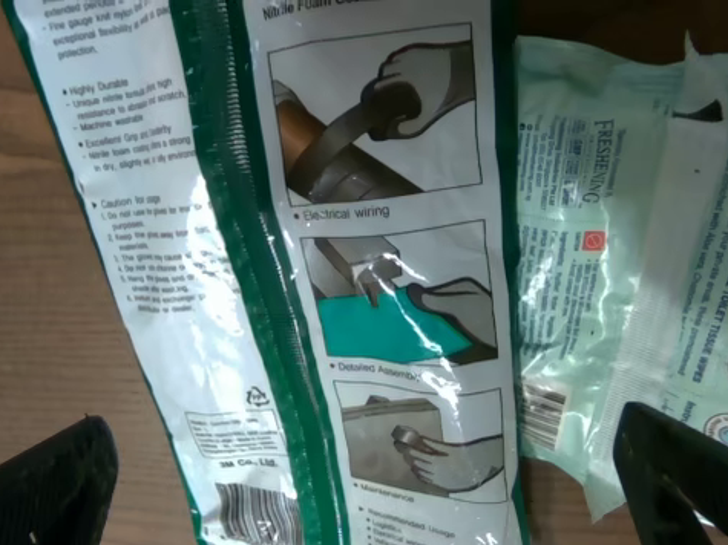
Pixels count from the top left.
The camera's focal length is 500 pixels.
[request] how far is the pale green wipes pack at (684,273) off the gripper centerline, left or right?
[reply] right by 3.0 inches
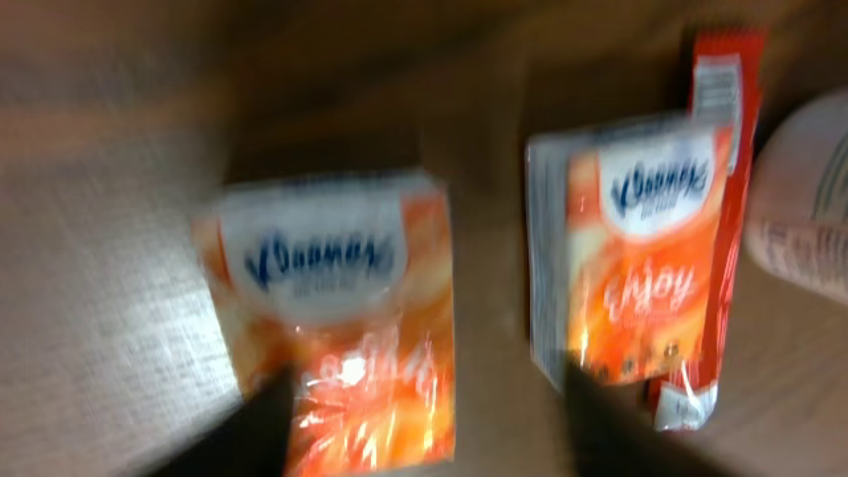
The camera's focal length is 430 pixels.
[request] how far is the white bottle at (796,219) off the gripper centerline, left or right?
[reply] right by 4.3 inches
